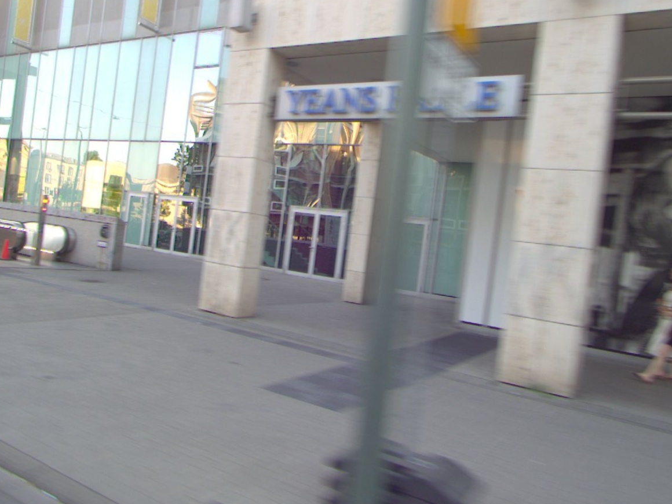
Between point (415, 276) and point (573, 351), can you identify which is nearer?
point (415, 276)

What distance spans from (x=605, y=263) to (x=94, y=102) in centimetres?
2456

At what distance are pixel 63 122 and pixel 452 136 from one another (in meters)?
29.2

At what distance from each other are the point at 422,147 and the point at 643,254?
25.6 feet

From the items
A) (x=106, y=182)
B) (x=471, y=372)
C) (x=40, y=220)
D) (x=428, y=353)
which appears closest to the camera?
(x=471, y=372)

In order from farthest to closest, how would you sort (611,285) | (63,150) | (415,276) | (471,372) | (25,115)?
(25,115), (63,150), (611,285), (471,372), (415,276)

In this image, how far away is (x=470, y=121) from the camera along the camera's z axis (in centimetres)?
330

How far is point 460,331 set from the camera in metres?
10.7

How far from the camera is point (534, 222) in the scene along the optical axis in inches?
274

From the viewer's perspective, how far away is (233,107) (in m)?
9.38

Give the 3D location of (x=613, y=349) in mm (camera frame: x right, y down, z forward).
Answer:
(4424, 1501, 9465)

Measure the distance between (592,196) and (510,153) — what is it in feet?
12.9

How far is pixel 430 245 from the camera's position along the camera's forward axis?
10.2ft

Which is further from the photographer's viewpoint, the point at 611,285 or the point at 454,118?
the point at 611,285

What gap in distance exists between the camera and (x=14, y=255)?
1472 cm

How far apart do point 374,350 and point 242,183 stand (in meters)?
3.37

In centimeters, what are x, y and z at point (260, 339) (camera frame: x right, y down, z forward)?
(-105, 116, 788)

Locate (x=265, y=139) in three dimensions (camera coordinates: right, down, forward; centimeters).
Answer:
(-117, -176, 927)

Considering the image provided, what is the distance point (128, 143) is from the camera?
2521 cm

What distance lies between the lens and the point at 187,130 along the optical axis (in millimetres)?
23623

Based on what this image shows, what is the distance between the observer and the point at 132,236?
2502cm

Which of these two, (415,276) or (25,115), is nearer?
(415,276)

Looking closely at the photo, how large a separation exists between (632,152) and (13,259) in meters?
14.4
